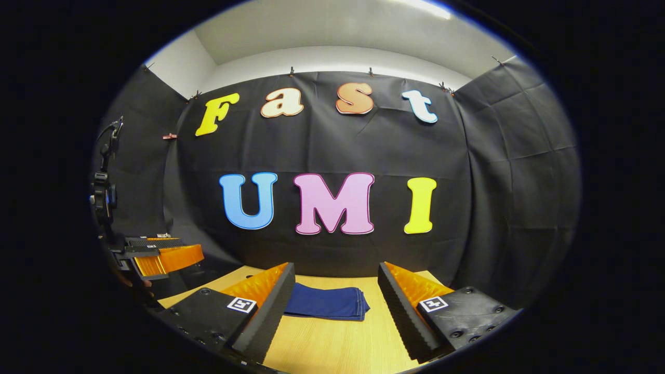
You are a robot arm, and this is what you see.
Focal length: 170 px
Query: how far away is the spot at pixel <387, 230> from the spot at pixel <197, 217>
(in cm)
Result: 109.0 centimeters.
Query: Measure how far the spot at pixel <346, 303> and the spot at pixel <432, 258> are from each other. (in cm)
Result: 54.6 centimeters.
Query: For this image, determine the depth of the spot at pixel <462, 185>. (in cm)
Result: 71.3 centimeters.
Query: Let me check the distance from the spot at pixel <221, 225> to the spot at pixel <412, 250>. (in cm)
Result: 103.6 centimeters.
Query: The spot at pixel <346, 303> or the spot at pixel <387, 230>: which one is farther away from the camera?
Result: The spot at pixel <387, 230>.
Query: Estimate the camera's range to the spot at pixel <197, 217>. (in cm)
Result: 74.7 centimeters.
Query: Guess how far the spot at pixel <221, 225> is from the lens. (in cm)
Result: 75.3 centimeters.
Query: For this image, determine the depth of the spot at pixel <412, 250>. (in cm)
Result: 73.4 centimeters.
